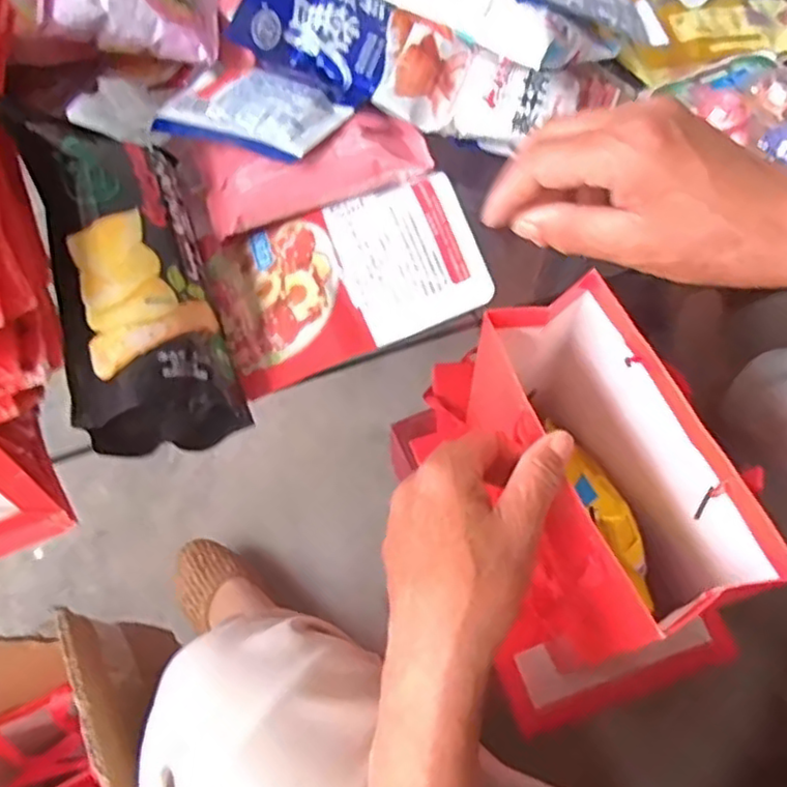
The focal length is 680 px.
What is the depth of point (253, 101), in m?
0.41
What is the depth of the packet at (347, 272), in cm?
38.2
